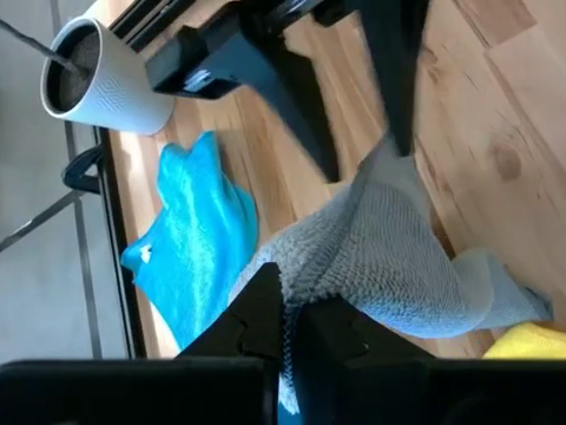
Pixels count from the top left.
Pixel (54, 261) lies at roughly 212.6 cm from the camera.
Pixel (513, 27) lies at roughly 34.7 cm from the camera.
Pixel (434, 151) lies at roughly 36.6 cm from the camera.
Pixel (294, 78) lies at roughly 19.3 cm from the camera.
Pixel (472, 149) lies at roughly 35.0 cm from the camera.
